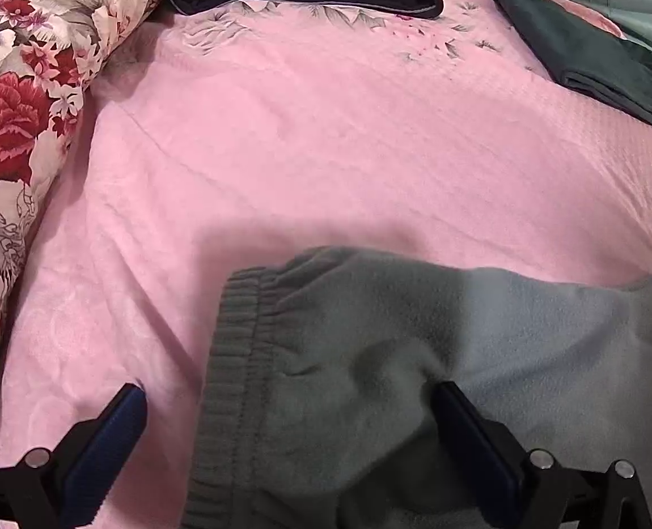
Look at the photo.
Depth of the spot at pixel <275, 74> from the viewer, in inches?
~7.4in
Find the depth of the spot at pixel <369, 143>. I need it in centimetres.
~16.6cm
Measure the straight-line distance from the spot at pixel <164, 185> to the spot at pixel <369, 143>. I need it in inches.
~3.9in
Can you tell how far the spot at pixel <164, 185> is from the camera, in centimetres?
~14.5cm
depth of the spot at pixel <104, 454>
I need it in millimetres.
~66mm
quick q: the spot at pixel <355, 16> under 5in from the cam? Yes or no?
No
